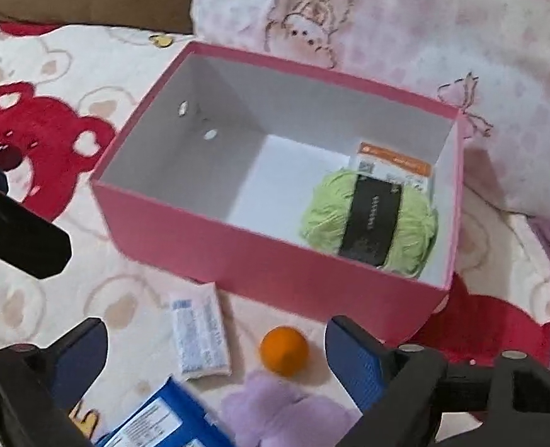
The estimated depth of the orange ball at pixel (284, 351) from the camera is 33.8 cm.
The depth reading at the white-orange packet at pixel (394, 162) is 46.2 cm.
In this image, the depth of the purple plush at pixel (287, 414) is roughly 31.7 cm.
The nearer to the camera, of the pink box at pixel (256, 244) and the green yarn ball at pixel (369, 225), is the pink box.
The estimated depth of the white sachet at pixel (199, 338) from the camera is 36.0 cm.
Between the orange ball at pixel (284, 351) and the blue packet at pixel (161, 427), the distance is 10.7 cm.
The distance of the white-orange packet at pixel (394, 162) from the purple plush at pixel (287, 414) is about 26.8 cm.
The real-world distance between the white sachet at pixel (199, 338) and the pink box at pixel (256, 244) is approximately 9.5 cm.
